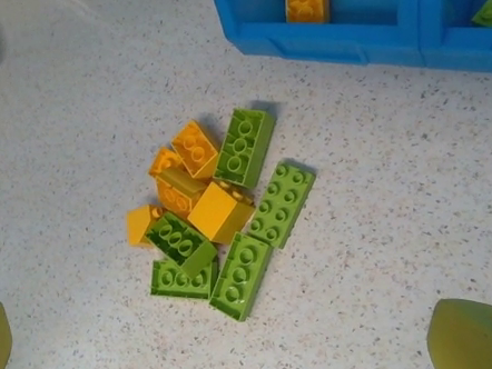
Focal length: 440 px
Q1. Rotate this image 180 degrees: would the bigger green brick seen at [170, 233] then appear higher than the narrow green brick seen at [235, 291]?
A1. no

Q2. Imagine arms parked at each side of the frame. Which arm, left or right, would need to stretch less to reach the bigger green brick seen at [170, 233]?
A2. left

